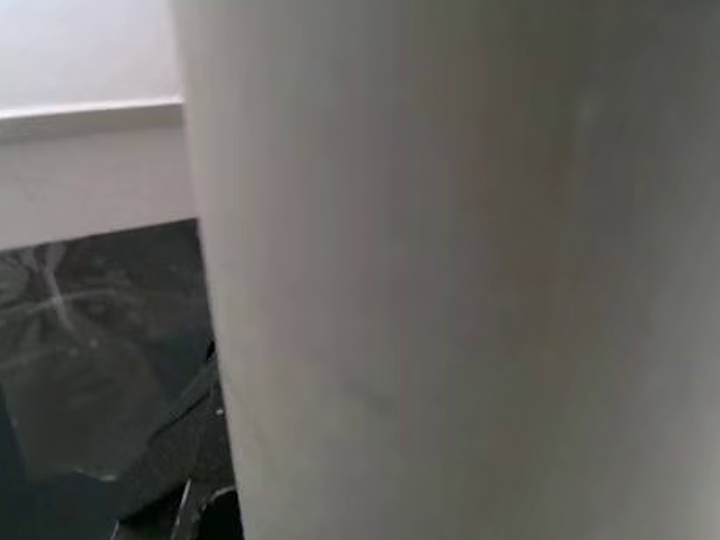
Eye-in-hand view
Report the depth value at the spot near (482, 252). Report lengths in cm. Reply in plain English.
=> The camera is 4.4 centimetres from the spot near (482, 252).
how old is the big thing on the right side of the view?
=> i can't tell its age from a photo.
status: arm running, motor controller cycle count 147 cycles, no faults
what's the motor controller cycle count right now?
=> 147 cycles
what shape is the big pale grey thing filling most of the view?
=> like a wide cylinder
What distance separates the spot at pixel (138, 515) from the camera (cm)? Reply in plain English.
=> The spot at pixel (138, 515) sits about 6.6 centimetres away.
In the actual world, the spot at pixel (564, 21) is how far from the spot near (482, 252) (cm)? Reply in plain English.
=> About 1.6 centimetres.
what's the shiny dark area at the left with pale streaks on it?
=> it's a dark, glossy surface, but i can't be sure what it's part of.
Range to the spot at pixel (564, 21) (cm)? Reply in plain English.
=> 3.9 centimetres or so.
